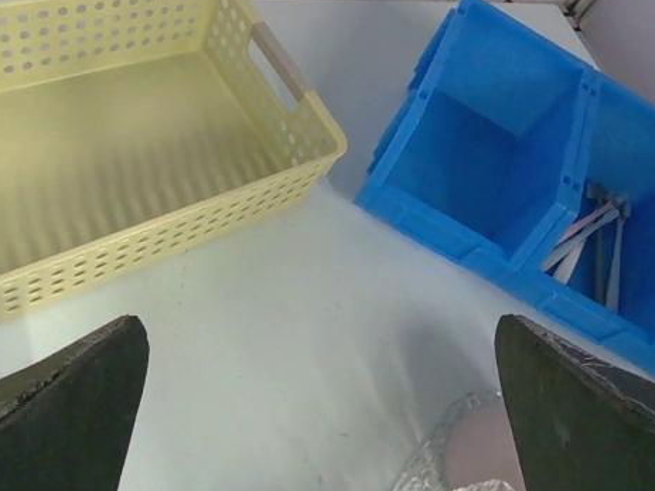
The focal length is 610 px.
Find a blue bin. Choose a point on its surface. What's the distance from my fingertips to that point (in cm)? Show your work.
Where the fingertips would meet: pixel (318, 333), depth ≈ 14.9 cm
Blue bin: pixel (477, 166), depth ≈ 64.8 cm
Forward = object depth - fingertip depth = 64.8 - 14.9 = 49.9 cm
Right of the fingertips ≈ 16.3 cm
Down from the fingertips ≈ -11.4 cm
Total distance = √(forward² + right² + down²) = √(49.9² + 16.3² + (-11.4)²) = 53.7 cm
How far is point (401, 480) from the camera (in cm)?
45.9
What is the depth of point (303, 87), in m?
0.505
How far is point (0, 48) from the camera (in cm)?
46.7
